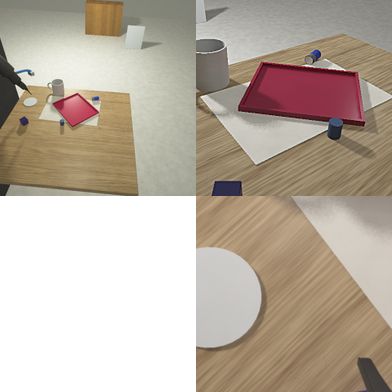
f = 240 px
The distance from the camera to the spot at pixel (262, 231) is 20.6 cm.
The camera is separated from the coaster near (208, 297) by 20.2 cm.
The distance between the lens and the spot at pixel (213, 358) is 21.6 cm.
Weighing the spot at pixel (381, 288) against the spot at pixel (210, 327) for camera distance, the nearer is the spot at pixel (210, 327).
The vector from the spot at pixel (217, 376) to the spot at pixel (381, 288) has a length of 17.6 cm.
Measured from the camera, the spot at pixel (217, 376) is 22.0 cm away.
